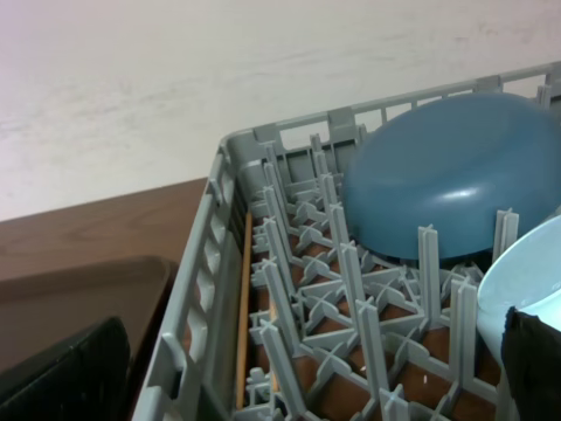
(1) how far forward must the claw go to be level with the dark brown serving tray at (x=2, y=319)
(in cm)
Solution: around 23.7 cm
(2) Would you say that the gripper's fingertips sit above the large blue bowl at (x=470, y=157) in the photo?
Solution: no
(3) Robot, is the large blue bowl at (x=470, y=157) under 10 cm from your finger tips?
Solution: no
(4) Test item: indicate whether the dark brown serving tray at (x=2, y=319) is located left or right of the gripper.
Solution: left
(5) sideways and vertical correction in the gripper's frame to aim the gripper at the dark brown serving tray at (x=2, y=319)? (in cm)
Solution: left: 32.3 cm, down: 19.9 cm
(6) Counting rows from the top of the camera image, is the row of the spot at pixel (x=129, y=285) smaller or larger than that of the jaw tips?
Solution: smaller
